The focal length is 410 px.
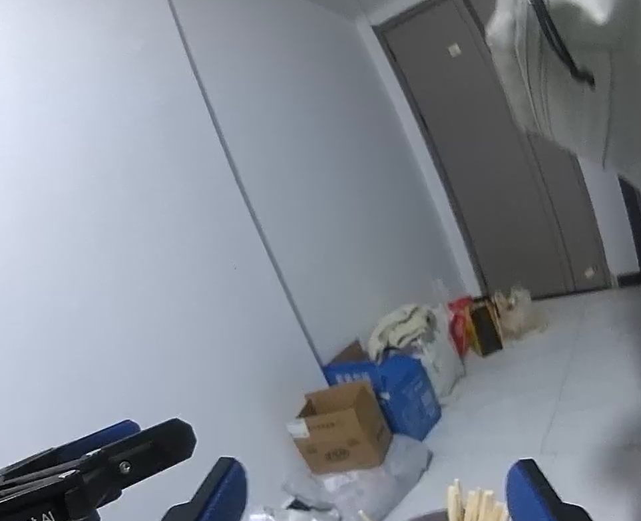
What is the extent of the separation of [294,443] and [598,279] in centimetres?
194.0

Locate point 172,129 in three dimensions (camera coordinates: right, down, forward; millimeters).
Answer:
(-510, -469, 1308)

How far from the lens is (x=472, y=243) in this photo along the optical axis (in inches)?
98.06

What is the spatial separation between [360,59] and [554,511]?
2640 millimetres

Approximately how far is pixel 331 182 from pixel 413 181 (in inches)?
29.72

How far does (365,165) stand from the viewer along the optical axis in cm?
206.5

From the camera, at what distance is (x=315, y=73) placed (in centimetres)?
197.8

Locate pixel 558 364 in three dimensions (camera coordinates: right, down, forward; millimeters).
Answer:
(983, 396, 1451)

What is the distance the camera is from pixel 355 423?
111.7 centimetres

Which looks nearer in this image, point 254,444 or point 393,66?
point 254,444

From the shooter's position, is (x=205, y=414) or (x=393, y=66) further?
(x=393, y=66)

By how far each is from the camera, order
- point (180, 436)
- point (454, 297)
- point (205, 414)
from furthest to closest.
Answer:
point (454, 297) > point (205, 414) > point (180, 436)

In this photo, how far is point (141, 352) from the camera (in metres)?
1.04

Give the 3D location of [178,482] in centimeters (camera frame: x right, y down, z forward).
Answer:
(-42.1, 59.1, 97.9)

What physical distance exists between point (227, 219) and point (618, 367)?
1533 millimetres

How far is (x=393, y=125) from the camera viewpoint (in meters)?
2.40

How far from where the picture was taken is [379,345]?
5.026 ft

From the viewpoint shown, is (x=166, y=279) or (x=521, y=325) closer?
(x=166, y=279)

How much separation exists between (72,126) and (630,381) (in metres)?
2.03

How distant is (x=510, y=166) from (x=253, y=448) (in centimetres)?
201.1

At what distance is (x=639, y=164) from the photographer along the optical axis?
0.23 meters

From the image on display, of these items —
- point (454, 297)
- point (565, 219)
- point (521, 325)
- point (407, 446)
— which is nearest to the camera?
point (407, 446)

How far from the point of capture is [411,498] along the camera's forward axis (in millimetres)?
1070
